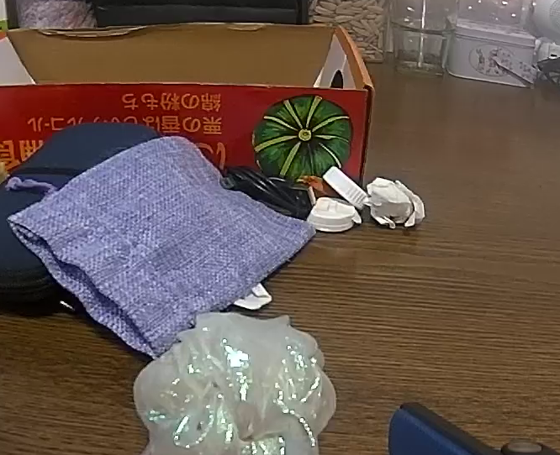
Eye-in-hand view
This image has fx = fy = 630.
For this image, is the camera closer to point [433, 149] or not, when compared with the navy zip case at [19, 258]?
No.

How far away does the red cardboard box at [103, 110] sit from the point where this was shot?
36.8 centimetres.

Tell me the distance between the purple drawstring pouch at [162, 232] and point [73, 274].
4.6 centimetres.

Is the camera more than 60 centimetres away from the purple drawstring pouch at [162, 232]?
No.

